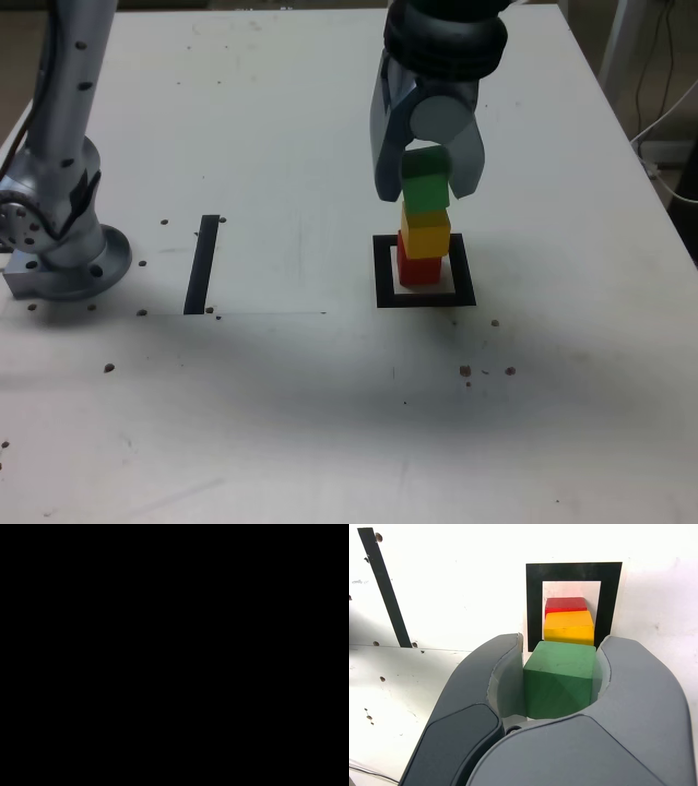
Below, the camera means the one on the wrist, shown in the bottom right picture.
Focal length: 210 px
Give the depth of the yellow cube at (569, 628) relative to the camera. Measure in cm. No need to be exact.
approximately 17 centimeters
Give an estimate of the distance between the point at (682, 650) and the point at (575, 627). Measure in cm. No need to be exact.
approximately 16 centimeters
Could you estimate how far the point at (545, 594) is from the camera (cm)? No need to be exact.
approximately 24 centimeters
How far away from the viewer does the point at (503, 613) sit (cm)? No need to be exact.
approximately 26 centimeters
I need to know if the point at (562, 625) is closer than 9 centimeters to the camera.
no
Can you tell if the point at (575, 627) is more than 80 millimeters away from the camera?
yes
